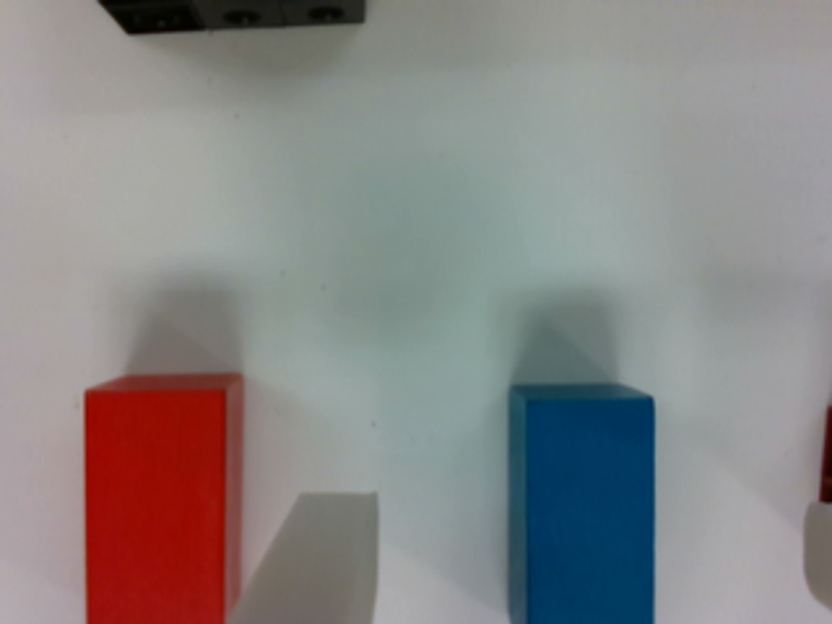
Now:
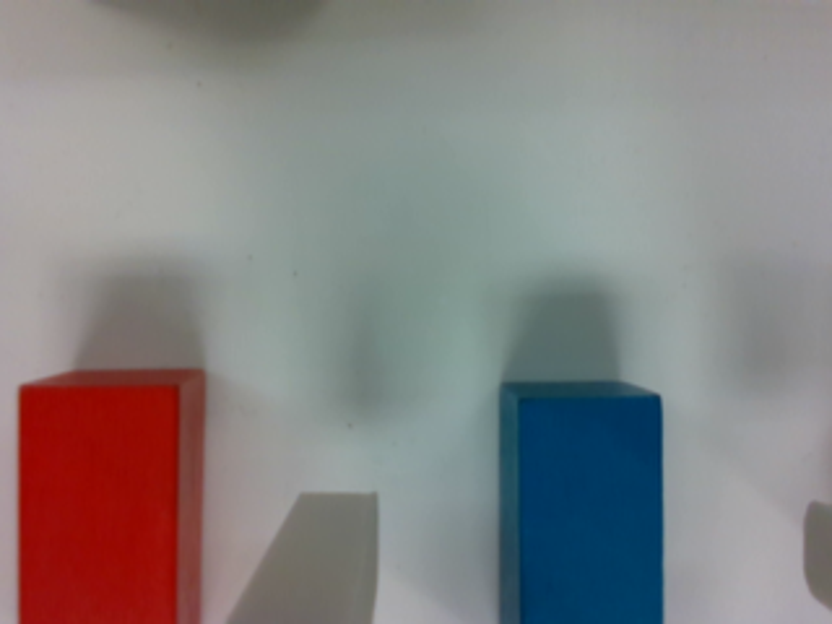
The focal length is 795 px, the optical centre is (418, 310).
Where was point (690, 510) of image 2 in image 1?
[681, 500]
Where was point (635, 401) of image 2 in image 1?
[631, 403]
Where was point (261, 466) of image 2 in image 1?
[293, 461]
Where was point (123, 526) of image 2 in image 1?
[176, 514]
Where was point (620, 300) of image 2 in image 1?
[617, 309]
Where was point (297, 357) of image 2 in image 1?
[325, 362]
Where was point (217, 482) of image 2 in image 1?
[254, 475]
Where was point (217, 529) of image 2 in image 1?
[254, 517]
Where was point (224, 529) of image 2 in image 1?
[261, 517]
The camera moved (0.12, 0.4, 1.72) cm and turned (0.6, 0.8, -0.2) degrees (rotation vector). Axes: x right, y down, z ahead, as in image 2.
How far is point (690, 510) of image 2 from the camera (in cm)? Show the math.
In image 1: (681, 500)
Lens distortion: small
With the camera's turn undone = (681, 500) rotated by (-0.6, -0.8, 0.2) degrees = (669, 509)
Shift in x = 669 − 690 = -21 px
Pixels from centre = 669 − 418 = 251 px
Depth = (focal length × move right − pixels from centre × move ahead) ÷ shift = (795 × 0.12 − 251 × 1.72) ÷ (-21) = (95.4 − 431.72) ÷ (-21) = -336.32 ÷ (-21) = 16.0 cm
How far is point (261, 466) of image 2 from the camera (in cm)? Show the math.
In image 1: (293, 461)
Lens distortion: small
With the camera's turn undone = (293, 461) rotated by (-0.6, -0.8, 0.2) degrees = (281, 470)
Shift in x = 281 − 261 = 20 px
Pixels from centre = 281 − 418 = -137 px
Depth = (focal length × move right − pixels from centre × move ahead) ÷ shift = (795 × 0.12 − (-137) × 1.72) ÷ 20 = (95.4 − (-235.64)) ÷ 20 = 331.04 ÷ 20 = 16.6 cm
